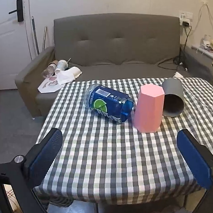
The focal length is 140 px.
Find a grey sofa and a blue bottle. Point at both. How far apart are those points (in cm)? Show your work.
Grey sofa: pixel (115, 41), depth ≈ 114.4 cm
Blue bottle: pixel (110, 103), depth ≈ 30.7 cm
Gap across the image ≈ 44.4 cm
Depth gap = 114.4 − 30.7 = 83.7 cm
Total distance = √(gap across the image² + depth gap²) = √(44.4² + 83.7²) = 94.7 cm
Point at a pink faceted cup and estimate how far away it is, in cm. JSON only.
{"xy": [148, 108], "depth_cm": 27.1}
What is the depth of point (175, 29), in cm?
113.1
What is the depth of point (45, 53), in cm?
105.0
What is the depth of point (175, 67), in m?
1.137
